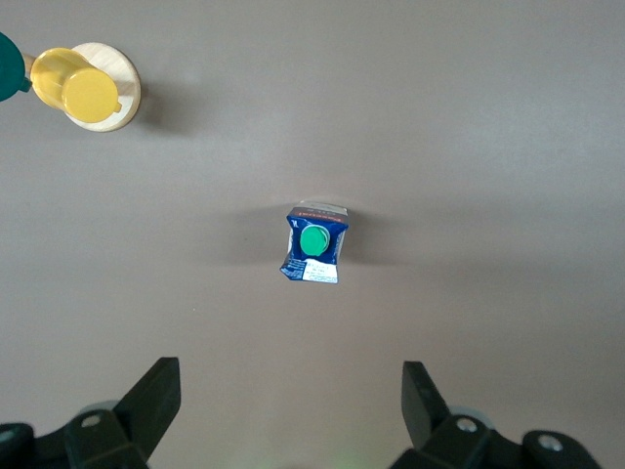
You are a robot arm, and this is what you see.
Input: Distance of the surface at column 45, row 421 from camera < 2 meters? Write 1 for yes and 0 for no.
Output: 1
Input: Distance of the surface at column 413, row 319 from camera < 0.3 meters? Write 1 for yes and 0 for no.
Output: 0
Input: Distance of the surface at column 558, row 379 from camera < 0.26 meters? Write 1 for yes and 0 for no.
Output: 0
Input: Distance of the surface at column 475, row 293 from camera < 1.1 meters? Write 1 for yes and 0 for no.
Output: 1
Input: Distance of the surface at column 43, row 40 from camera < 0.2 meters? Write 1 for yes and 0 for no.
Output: 0
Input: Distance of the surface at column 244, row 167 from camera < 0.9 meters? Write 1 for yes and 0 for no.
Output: 1
